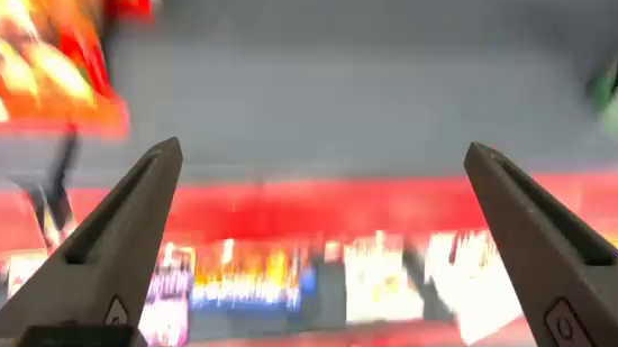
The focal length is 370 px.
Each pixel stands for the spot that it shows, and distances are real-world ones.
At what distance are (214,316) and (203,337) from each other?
27 mm

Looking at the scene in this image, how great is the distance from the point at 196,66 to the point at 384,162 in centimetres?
12.9

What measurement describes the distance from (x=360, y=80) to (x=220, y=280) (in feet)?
1.094

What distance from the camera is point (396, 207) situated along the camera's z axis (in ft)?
0.647

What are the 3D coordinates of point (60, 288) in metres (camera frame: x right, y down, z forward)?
(-0.048, 0.022, 0.071)

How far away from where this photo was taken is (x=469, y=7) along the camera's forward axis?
0.311 metres

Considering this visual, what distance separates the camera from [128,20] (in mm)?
250

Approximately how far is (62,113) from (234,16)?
0.137m

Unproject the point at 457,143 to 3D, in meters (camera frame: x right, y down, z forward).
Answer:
(0.084, -0.017, 0.211)

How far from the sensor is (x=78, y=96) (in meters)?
0.184

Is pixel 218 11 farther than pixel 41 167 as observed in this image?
Yes

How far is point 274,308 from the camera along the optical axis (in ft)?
1.573

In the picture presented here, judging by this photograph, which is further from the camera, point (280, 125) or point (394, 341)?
point (394, 341)

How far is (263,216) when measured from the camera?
0.185 meters

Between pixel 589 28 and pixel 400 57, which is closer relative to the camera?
pixel 400 57

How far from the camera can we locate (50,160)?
17.4cm

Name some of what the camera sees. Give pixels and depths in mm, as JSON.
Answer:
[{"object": "snack bags", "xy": [18, 51], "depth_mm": 171}]

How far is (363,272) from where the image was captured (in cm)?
51.0
